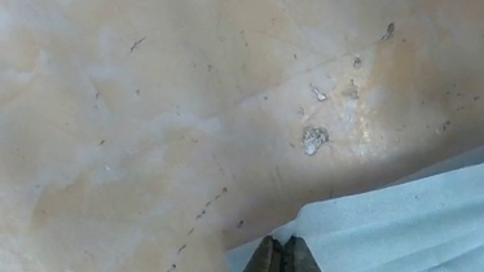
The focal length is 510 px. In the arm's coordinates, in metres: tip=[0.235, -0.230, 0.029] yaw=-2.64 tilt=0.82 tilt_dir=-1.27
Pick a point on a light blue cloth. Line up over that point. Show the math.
Light blue cloth: pixel (469, 257)
Where the gripper would land: (274, 240)
Error right in the picture ≈ 0.072 m
Error up in the picture ≈ -0.010 m
Picture right, in the arm's axes = (cos(yaw), sin(yaw)) = (cos(-2.64), sin(-2.64)) = (-0.877, -0.481)
Picture up, in the arm's axes = (-sin(yaw), cos(yaw)) = (0.481, -0.877)
Move = error right · picture right + error up · picture up = 0.072 · (-0.877, -0.481) + (-0.010) · (0.481, -0.877) = (-0.068, -0.026) m
Target = tip + move = (0.235, -0.230) + (-0.068, -0.026) = (0.167, -0.256) m
Length of the move = √((-0.068)² + (-0.026)²) = 0.073 m
Lined up already (within 0.02 m)? 0.073 ≥ 0.02, so no
